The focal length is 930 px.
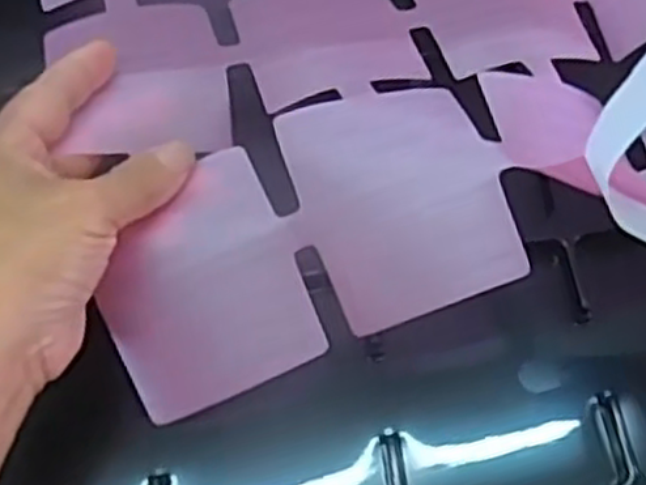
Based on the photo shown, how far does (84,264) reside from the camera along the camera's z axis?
315mm

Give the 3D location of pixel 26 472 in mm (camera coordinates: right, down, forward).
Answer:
(-107, 83, 369)

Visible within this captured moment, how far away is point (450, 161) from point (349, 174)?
0.126ft

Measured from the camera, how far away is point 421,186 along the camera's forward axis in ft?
1.123

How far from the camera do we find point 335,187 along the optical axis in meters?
0.350

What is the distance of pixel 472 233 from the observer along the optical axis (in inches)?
13.21

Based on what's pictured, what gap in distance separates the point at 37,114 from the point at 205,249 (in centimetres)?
7.8

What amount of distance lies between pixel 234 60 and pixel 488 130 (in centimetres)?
12.2

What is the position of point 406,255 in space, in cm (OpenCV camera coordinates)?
(3.1, 0.5, 34.2)

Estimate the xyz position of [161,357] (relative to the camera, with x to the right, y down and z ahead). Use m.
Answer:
(-0.057, 0.041, 0.352)

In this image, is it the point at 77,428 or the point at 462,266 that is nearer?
the point at 462,266

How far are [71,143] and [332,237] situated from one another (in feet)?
0.349

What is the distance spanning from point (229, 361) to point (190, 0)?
175mm

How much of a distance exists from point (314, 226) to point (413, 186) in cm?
4.0

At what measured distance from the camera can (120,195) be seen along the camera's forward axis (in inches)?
13.26

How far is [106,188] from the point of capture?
0.332m

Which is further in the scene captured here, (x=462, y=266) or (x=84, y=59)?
(x=84, y=59)

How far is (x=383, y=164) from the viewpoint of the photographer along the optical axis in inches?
13.68

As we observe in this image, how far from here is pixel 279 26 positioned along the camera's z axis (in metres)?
0.415

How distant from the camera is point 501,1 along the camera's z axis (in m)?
0.417
